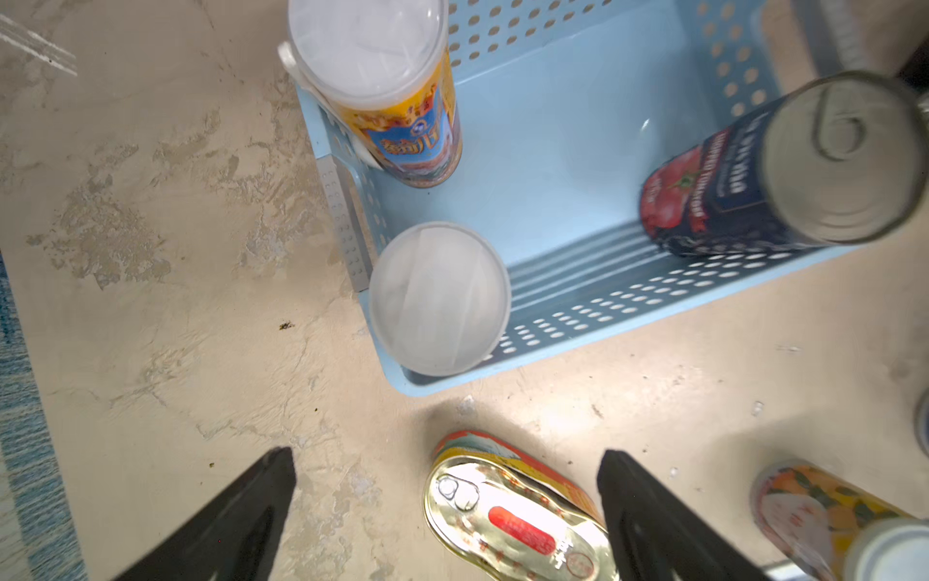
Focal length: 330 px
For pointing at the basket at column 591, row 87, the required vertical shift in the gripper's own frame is up.
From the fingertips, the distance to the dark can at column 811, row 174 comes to 0.188 m.
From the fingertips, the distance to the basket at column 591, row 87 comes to 0.271 m.
